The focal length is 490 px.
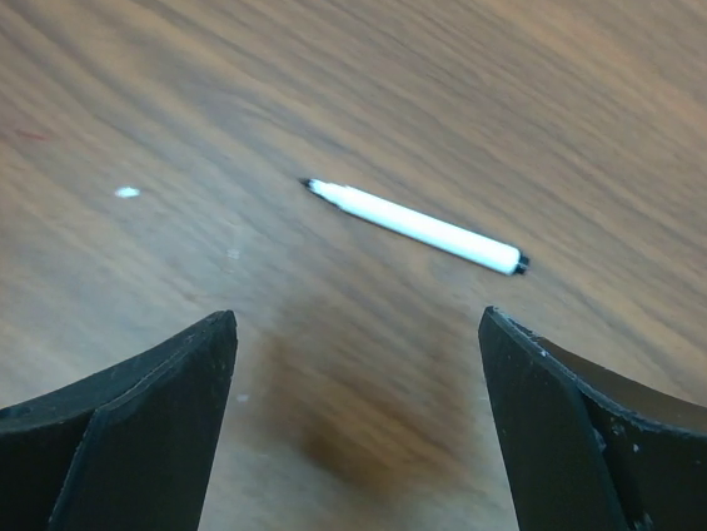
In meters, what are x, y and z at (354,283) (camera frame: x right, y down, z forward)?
(0.000, 0.007, 0.179)

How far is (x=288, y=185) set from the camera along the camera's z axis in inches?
7.23

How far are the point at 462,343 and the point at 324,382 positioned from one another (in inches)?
2.02

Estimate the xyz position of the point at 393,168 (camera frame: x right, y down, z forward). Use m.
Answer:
(0.015, -0.036, 0.185)

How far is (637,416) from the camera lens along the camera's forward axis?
0.245 feet

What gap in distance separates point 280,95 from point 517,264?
109 mm

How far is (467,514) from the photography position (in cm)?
17.0

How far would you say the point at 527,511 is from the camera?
0.106m

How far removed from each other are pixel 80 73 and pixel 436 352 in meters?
0.171

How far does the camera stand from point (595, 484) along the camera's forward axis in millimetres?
75

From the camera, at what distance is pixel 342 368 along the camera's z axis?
6.92 inches

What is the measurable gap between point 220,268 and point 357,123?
7.5 centimetres

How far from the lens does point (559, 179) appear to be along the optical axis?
18.5 centimetres

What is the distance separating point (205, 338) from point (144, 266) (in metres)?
0.074

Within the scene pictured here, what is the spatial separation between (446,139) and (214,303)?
106 mm

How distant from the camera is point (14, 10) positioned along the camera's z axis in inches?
7.52

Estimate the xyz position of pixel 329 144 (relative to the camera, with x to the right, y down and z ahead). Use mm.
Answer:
(-9, -46, 186)

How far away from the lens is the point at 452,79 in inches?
7.45
